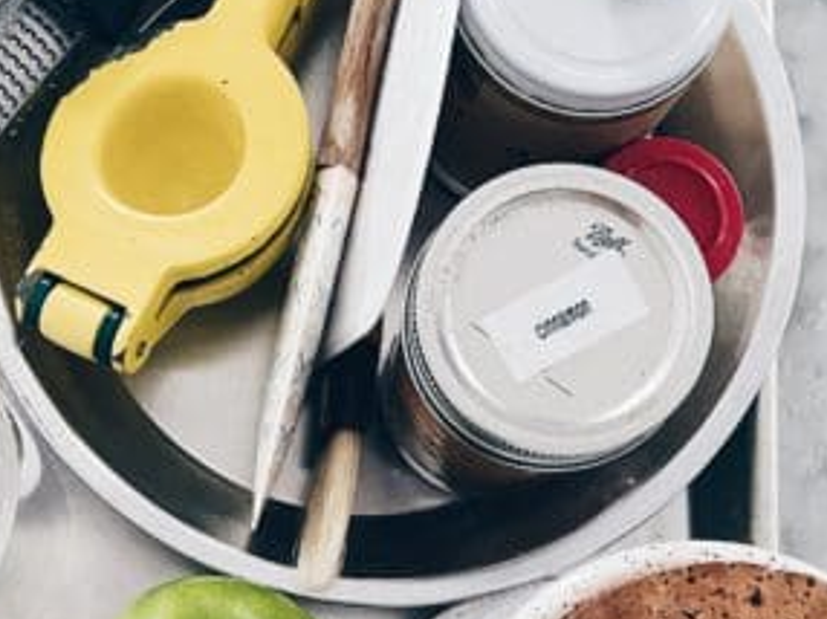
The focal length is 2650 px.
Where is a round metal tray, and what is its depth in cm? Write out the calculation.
Pixel: (397, 516)
Opposite edges: (56, 446), (796, 267)
Size in the image = sqrt((796 - 56)^2 + (446 - 267)^2) = 761 px
Physical size ≈ 20.9 cm
Depth = focal length * physical size / size in the image = 2650 * 20.9 / 761 = 72.8 cm
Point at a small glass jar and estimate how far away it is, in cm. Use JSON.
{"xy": [576, 4], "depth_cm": 67.2}
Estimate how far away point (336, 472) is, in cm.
70.8
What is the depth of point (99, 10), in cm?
70.6
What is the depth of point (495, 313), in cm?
67.9
